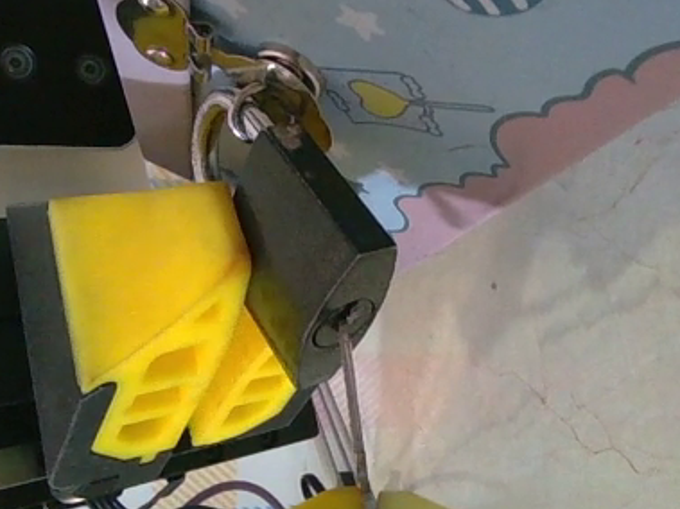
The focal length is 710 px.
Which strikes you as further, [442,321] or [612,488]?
[442,321]

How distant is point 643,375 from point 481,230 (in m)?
0.116

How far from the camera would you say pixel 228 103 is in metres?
0.119

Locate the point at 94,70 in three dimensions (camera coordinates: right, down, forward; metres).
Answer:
(-0.065, -0.049, 0.189)

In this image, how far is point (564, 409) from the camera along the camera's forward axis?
208 millimetres

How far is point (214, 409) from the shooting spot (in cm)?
14.0

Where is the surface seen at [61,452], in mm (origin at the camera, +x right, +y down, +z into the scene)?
(-51, 36, 130)

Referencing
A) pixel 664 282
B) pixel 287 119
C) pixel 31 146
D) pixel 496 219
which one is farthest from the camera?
pixel 496 219

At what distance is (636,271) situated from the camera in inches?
6.84

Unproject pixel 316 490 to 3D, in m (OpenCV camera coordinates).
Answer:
(-0.016, 0.168, 0.501)

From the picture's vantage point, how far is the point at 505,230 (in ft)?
0.836

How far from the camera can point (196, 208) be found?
0.374 ft

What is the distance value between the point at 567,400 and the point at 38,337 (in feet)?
0.480

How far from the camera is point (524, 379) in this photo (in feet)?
0.773

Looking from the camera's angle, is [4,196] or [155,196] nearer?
[155,196]

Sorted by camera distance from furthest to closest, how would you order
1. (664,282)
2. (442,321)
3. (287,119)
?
(442,321)
(664,282)
(287,119)

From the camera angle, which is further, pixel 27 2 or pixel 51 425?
pixel 27 2

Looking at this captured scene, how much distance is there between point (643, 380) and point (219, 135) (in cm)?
11.8

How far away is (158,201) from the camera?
11.6cm

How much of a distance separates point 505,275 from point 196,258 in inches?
6.44

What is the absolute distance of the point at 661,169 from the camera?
0.541 feet
